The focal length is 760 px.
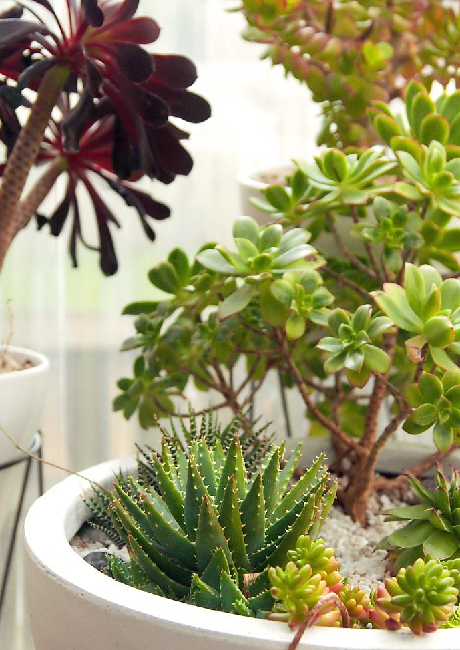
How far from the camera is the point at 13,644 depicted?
5.10ft

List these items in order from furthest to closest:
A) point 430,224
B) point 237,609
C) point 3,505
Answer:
point 3,505, point 430,224, point 237,609

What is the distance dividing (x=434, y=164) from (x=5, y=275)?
910 mm

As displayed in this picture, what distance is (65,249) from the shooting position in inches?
57.3

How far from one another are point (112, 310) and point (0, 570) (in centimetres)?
55

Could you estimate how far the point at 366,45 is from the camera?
966mm

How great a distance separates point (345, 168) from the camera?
0.81 metres

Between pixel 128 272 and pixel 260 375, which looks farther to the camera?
pixel 128 272

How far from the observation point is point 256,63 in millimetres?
1521

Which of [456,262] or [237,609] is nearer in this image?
[237,609]

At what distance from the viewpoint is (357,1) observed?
3.46 ft

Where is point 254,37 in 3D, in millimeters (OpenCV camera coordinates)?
(33, -390, 1025)

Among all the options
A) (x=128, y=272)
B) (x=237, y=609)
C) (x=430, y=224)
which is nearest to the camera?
(x=237, y=609)

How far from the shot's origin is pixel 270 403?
163 centimetres

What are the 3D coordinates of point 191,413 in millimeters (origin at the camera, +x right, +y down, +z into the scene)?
(-42, 99, 855)

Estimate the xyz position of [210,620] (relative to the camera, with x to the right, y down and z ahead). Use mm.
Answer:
(-13, 200, 521)

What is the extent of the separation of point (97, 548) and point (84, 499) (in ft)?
0.18

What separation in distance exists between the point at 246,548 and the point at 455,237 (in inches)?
16.9

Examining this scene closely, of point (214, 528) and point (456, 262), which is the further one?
point (456, 262)

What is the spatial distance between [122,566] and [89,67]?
0.49 metres

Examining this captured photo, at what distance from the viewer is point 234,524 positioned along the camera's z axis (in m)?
0.61

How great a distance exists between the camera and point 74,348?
1.49 metres

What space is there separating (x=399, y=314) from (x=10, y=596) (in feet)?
3.88
